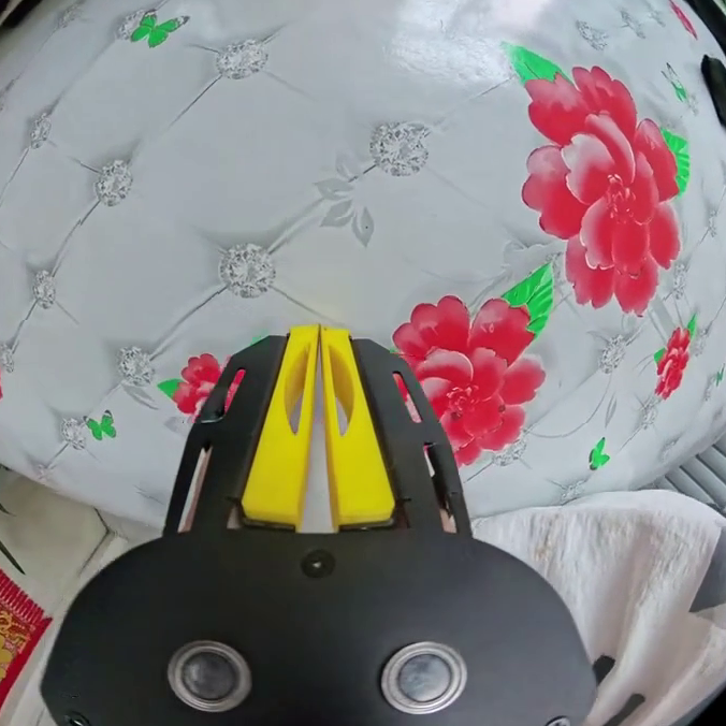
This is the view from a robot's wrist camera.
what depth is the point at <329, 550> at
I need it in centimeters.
Approx. 5.2 centimeters.
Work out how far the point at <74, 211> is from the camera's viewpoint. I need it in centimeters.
Approx. 14.8 centimeters.
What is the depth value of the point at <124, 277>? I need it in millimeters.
Approx. 174 millimeters.
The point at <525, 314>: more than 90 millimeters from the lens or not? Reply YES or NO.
YES.
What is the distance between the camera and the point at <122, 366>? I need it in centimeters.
Approx. 19.8 centimeters.
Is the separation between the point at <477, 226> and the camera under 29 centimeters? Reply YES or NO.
YES.
